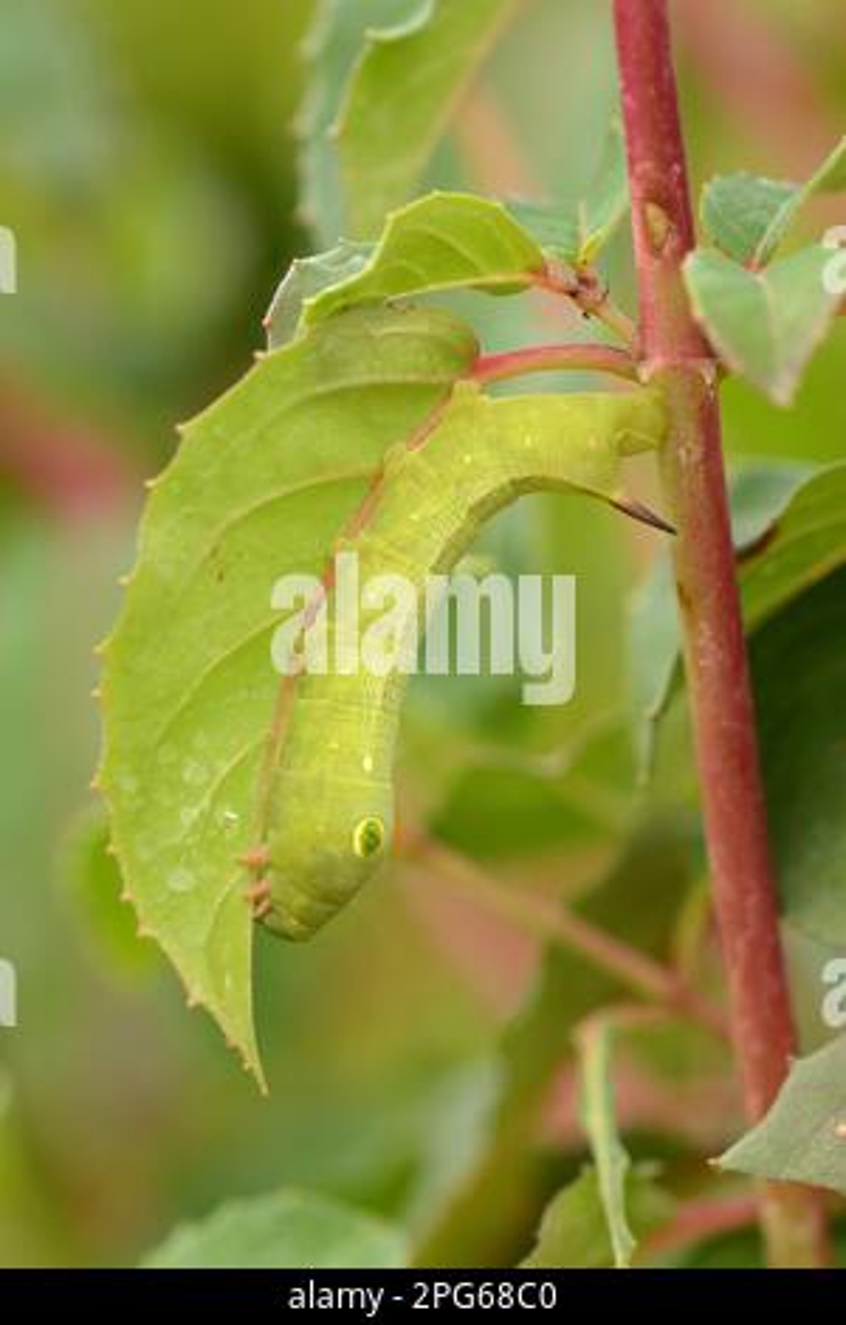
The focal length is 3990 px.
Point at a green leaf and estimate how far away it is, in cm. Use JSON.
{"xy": [227, 621], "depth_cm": 33.3}
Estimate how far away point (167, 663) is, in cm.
33.2
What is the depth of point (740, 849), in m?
0.349
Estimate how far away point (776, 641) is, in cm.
38.1
